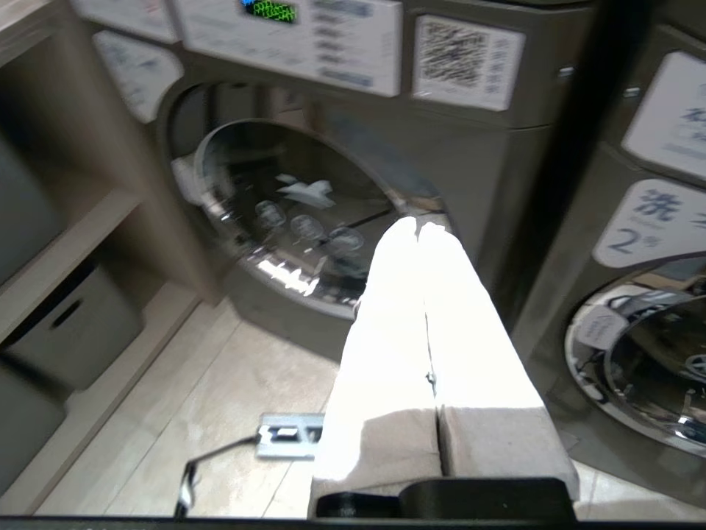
Between pixel x=123, y=467 and pixel x=64, y=107, the one that lies farther from the camera is pixel x=123, y=467.
Pixel x=315, y=170 has a depth from the camera of 73.0cm.
As far as I can tell, pixel x=701, y=45 is 37.4cm from the camera.
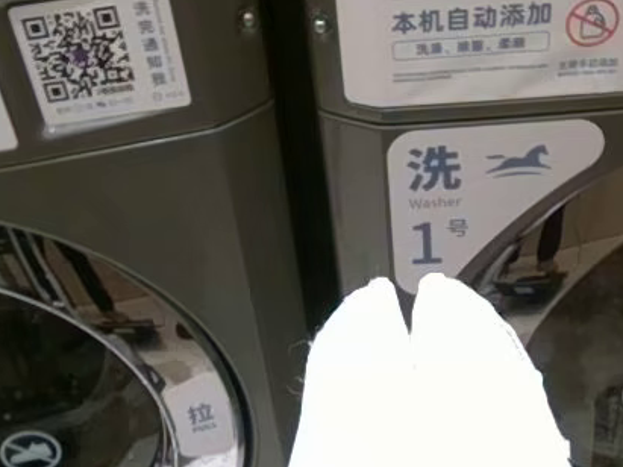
Between pixel x=156, y=102 and pixel x=197, y=454, the one that lies farther from the camera is pixel x=197, y=454.
Pixel x=78, y=341 has a depth from the camera of 80.9cm.
As far as I can tell, pixel x=347, y=131 is 69.1cm from the camera.
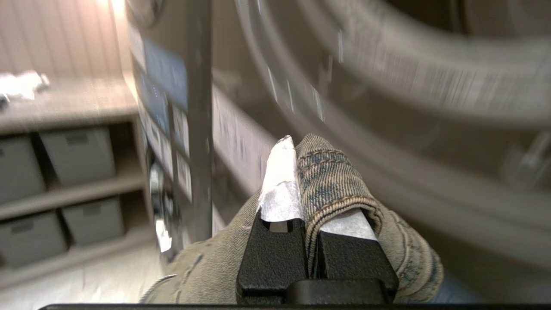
Between pixel x=98, y=281 and pixel x=501, y=84, the one that lies farther from the camera is pixel x=98, y=281.
Pixel x=499, y=72 has a depth from the camera of 15.3cm.
As far as I can tell, pixel x=425, y=103 is 18.4cm from the camera.
